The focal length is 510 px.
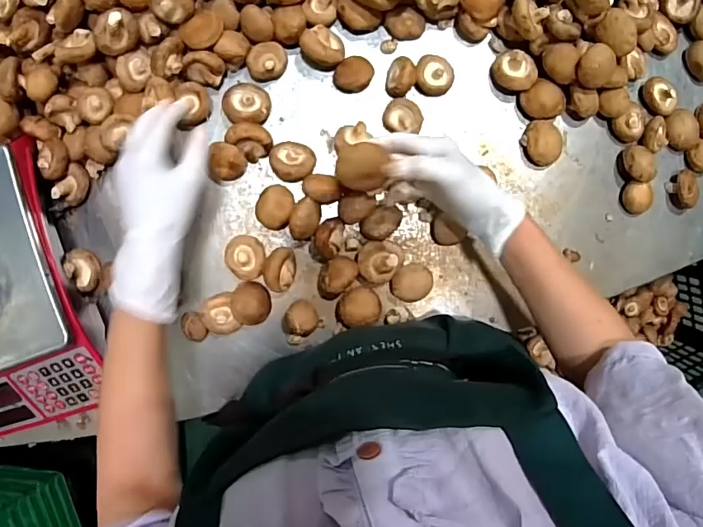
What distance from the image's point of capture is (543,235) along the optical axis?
41.2 cm

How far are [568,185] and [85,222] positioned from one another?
0.552 metres

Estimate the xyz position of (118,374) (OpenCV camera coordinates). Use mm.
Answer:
(-187, 92, 375)

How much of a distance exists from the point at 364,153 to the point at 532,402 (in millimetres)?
236

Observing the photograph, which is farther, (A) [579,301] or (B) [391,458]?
(A) [579,301]

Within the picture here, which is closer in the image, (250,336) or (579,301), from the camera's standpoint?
(579,301)

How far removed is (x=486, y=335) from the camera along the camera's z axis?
1.502 feet

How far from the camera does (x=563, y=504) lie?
0.217 metres

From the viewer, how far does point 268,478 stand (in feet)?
0.853

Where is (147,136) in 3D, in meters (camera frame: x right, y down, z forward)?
(-0.167, -0.104, 0.385)

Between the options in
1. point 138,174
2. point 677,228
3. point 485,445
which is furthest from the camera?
point 677,228

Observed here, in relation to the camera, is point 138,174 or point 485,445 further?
point 138,174

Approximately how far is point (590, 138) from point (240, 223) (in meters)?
0.406

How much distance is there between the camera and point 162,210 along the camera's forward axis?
0.381 meters

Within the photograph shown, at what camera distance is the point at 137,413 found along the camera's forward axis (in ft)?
1.227

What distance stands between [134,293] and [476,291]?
34.9 centimetres

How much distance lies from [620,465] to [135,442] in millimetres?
351

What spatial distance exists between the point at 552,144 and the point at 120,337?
460mm

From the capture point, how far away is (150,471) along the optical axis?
0.372 meters

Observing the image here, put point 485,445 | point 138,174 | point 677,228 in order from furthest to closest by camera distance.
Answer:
point 677,228 → point 138,174 → point 485,445

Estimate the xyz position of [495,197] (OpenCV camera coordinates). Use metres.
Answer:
(0.121, -0.054, 0.409)

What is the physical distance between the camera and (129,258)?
15.11 inches

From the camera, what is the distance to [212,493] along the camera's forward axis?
266mm
